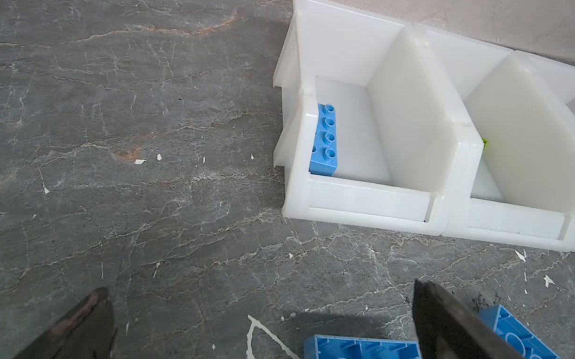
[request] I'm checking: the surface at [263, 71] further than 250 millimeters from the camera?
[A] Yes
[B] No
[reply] A
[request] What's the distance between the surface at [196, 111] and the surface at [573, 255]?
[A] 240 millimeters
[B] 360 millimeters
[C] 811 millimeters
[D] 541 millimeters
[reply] B
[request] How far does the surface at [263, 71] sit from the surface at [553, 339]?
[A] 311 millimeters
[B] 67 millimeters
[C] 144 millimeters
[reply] A
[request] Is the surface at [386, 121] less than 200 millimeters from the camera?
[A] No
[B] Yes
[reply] A
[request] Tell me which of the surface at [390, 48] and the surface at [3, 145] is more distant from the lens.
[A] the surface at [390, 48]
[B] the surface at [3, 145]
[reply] A
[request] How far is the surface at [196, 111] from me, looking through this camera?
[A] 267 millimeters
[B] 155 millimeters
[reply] A
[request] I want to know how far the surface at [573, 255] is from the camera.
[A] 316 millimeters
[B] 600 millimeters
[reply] A
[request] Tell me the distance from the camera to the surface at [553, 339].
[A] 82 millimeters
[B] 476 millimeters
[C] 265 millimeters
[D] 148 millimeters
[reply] C
